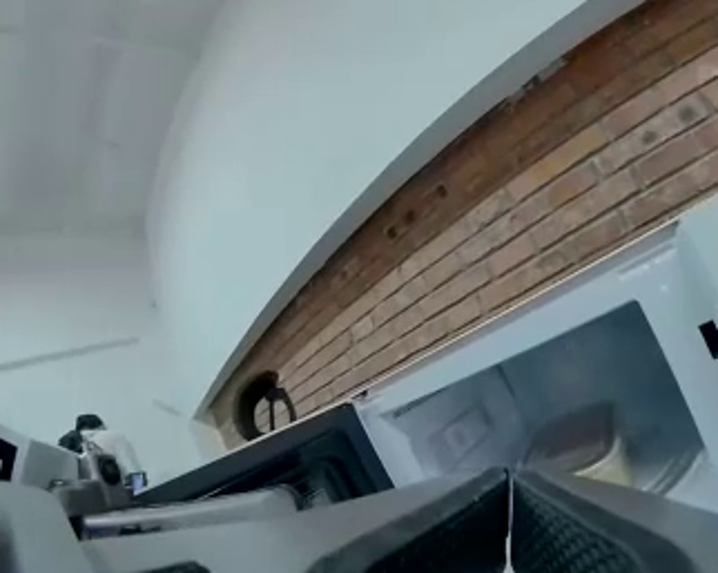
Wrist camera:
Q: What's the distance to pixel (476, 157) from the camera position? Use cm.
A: around 71.4 centimeters
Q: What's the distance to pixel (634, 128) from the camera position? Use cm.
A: around 44.2 centimeters
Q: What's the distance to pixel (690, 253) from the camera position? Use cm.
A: around 10.9 centimeters
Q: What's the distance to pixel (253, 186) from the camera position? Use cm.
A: around 122.4 centimeters
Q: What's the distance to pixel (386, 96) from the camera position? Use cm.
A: around 72.0 centimeters
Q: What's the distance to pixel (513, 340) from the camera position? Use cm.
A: around 22.0 centimeters
